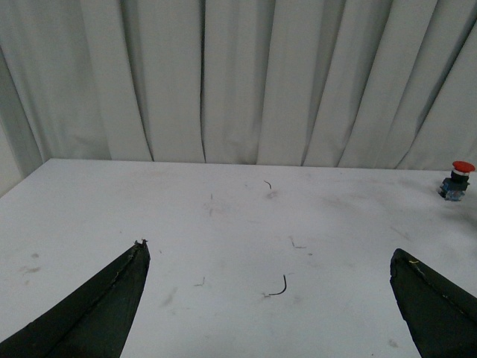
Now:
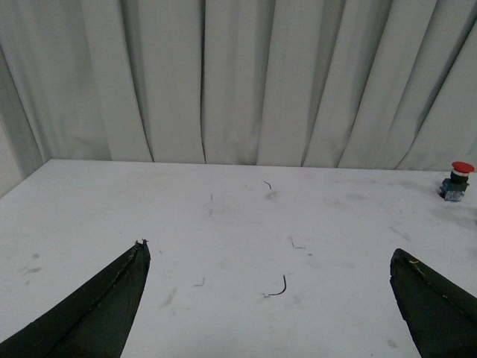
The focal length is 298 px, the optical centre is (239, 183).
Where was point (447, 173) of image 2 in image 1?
[447, 172]
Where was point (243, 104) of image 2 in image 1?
[243, 104]
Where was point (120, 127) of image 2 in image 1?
[120, 127]
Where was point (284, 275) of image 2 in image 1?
[284, 275]
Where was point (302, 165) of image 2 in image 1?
[302, 164]
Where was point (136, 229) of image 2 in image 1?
[136, 228]
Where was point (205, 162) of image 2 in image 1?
[205, 161]
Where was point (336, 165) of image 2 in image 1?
[336, 165]
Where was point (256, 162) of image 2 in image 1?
[256, 162]
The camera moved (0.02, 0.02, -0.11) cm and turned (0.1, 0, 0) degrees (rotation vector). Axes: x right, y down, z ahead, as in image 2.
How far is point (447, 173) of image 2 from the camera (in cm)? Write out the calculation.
In image 1: (447, 172)
Lens distortion: small
Corrected for the turn = (447, 172) rotated by (-0.1, 0, 0) degrees = (447, 173)
Shift in x = 447 − 447 = 0 px, too small to triangulate
Estimated depth ≈ 70.8 cm
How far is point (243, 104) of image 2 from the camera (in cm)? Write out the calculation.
In image 1: (243, 104)
Lens distortion: small
Corrected for the turn = (243, 104) rotated by (-0.1, 0, 0) degrees = (243, 105)
Shift in y = 105 − 104 = 1 px, too small to triangulate
Estimated depth ≈ 60.7 cm
